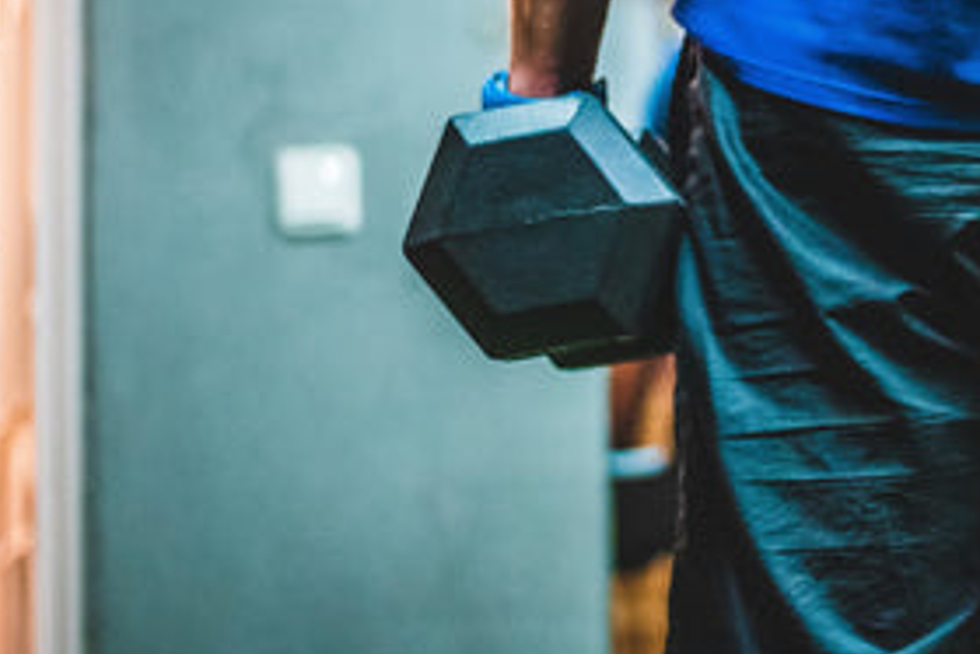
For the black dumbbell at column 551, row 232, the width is 13.3 centimeters.
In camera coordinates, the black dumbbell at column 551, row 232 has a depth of 119.0 centimeters.
